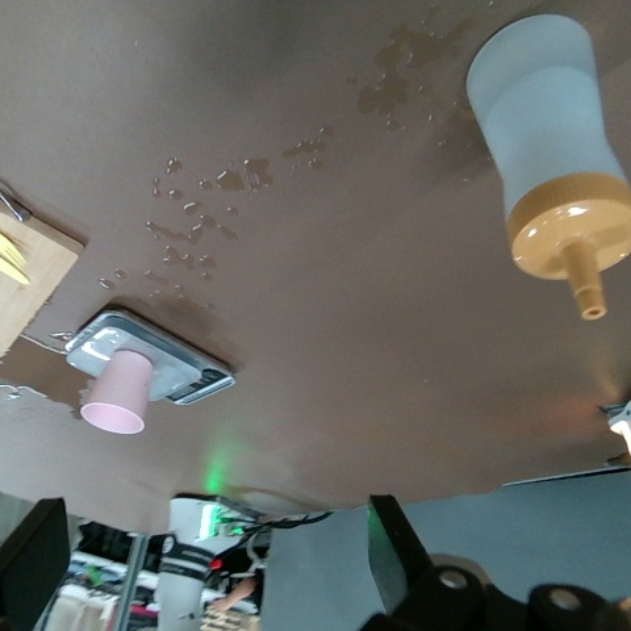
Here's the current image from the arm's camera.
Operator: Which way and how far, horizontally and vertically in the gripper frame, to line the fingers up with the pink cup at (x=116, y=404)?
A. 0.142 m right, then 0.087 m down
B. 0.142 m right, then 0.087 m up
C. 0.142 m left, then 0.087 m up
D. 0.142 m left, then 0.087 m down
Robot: D
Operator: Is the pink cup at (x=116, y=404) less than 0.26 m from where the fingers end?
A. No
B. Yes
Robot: A
